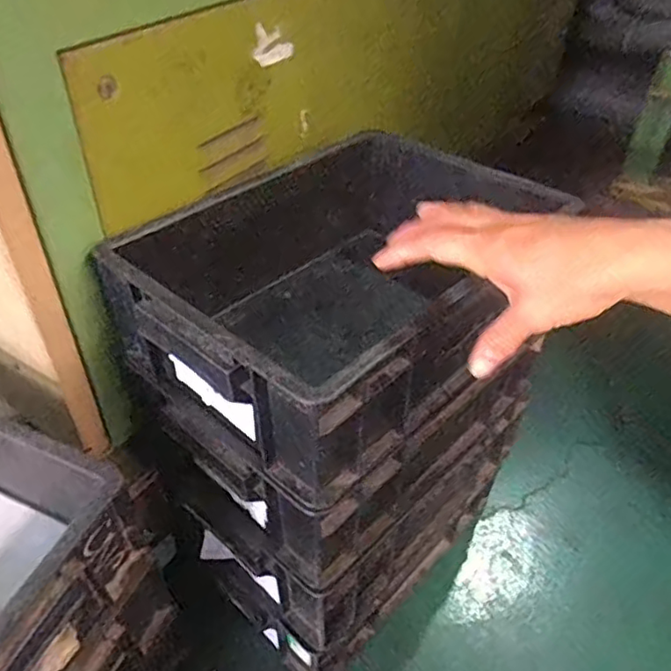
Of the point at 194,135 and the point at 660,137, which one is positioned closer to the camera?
the point at 194,135

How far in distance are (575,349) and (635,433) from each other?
5.68 inches

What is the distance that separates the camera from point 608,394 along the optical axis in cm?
90.1

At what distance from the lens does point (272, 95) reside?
0.632 metres

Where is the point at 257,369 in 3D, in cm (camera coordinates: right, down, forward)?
(-4.6, 2.0, 36.9)

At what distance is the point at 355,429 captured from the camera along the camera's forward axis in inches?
16.00

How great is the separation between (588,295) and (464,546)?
529 mm

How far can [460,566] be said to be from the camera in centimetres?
75.7

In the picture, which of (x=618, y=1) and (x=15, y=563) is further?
(x=618, y=1)

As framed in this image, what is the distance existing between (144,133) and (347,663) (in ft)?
1.810

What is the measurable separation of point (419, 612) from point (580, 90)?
1114mm

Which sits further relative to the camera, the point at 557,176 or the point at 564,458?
the point at 557,176

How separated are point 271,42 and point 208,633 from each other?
0.586 meters

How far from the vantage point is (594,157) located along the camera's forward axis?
4.591 ft

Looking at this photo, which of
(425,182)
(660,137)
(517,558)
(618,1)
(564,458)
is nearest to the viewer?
(425,182)

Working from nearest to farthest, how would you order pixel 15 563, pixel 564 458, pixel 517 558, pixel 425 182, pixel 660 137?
pixel 15 563, pixel 425 182, pixel 517 558, pixel 564 458, pixel 660 137

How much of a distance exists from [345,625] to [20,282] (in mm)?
406

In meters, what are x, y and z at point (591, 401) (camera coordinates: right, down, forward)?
(0.379, 0.098, 0.916)

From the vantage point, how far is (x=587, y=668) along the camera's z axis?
0.694 metres

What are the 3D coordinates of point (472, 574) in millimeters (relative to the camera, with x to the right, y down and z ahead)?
(166, 291, 751)

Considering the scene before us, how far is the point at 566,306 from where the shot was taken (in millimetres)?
335

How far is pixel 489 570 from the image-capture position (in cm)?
75.5

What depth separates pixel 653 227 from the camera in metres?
0.319
